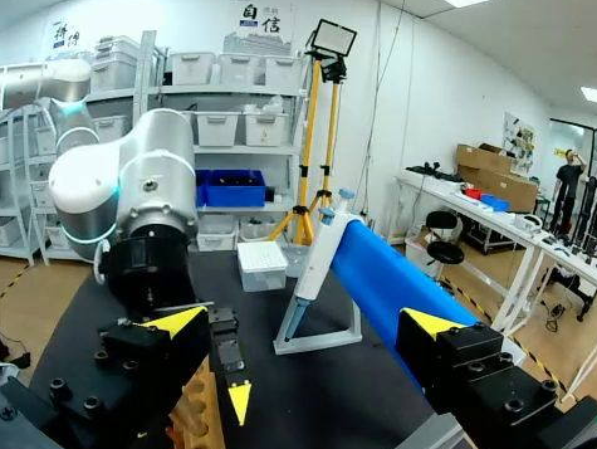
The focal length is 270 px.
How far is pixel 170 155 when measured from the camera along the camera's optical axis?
27.0 centimetres

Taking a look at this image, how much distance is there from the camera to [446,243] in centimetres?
192.4

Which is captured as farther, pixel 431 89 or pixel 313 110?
pixel 431 89

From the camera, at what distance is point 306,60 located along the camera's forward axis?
1603 mm

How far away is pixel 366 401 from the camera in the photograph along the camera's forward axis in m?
0.335

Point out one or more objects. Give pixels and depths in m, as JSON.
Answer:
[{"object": "white pipette", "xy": [316, 254], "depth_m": 0.311}]

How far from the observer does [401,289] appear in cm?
20.6

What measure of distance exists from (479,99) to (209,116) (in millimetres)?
3345

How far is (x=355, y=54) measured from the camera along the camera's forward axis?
2.132 metres

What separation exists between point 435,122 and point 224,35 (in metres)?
2.424

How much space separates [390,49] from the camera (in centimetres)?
218.1

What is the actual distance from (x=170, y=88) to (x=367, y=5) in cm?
209.0

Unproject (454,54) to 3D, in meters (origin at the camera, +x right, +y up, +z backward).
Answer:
(1.903, 2.078, -2.341)

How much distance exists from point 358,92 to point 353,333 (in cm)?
239.7

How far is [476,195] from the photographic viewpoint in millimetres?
1703

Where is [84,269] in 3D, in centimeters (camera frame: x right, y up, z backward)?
(-179.0, -38.9, -166.3)

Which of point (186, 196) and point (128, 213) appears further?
point (186, 196)

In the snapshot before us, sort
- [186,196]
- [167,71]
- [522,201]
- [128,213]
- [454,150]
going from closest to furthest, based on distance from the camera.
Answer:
[128,213] → [186,196] → [167,71] → [522,201] → [454,150]
